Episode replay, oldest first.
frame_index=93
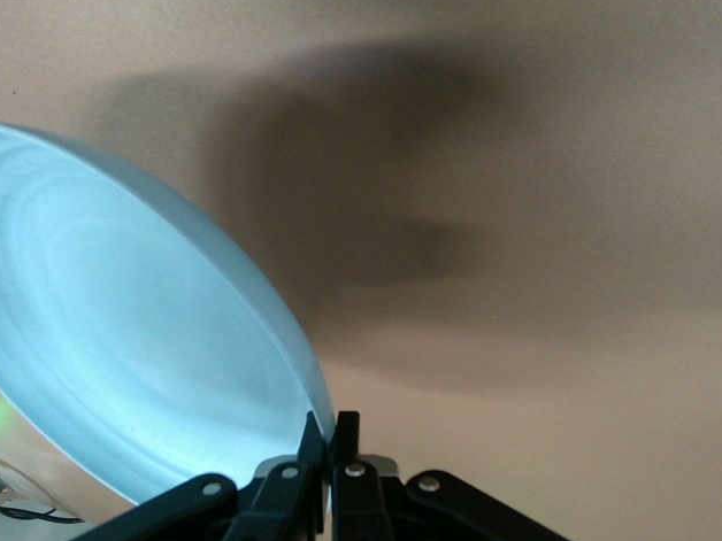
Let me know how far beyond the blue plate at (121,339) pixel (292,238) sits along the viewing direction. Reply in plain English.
56 millimetres behind.
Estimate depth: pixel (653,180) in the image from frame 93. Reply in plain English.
The depth is 169 millimetres.
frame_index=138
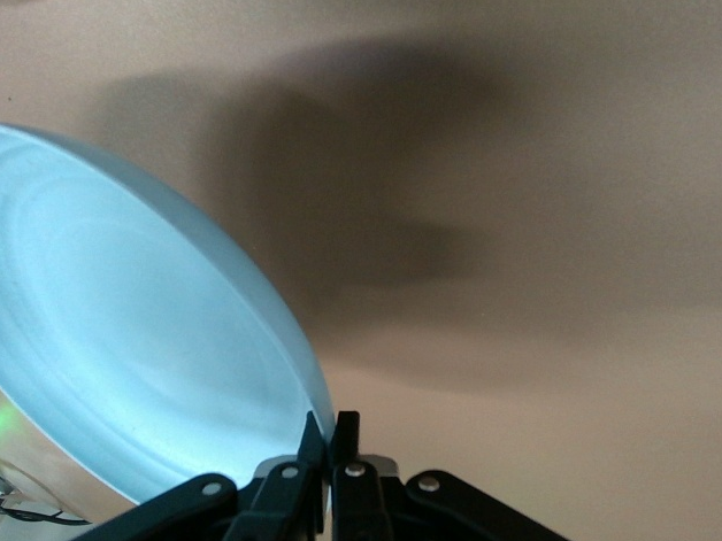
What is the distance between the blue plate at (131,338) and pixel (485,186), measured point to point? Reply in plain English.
It's about 167 millimetres.
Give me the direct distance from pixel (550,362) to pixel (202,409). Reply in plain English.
Just about 180 millimetres.
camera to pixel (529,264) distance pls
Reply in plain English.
Around 209 millimetres.
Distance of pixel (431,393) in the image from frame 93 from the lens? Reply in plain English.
That's 290 millimetres.
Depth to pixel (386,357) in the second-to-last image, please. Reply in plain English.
282 millimetres, roughly.
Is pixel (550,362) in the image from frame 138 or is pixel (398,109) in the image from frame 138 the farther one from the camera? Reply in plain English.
Pixel (550,362) in the image from frame 138 is the more distant one.
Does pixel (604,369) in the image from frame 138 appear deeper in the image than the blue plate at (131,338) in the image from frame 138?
yes
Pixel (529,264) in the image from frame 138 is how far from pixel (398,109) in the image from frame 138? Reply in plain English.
The distance is about 94 millimetres.
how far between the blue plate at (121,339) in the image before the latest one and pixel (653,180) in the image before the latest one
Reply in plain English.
Straight line: 227 millimetres.
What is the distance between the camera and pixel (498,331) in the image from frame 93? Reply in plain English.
239 millimetres.
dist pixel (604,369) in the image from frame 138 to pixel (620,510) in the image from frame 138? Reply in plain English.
140 millimetres or so.
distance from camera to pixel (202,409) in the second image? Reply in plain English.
Roughly 200 millimetres from the viewpoint.
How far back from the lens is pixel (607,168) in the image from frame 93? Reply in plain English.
That's 172 millimetres.
